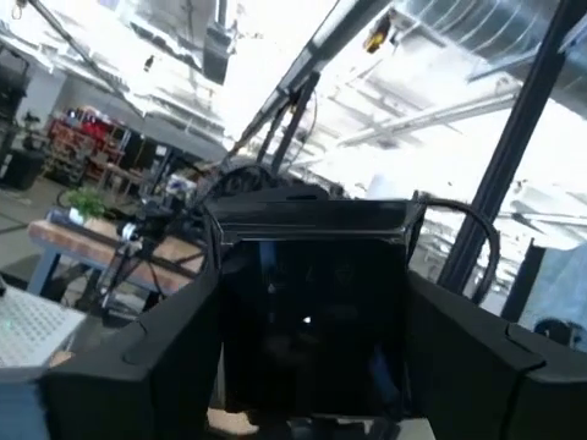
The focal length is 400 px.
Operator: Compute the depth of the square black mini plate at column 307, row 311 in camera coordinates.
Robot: 0.09 meters.
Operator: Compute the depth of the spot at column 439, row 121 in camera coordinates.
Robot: 3.51 meters.
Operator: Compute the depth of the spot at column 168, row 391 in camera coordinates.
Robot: 0.06 meters.
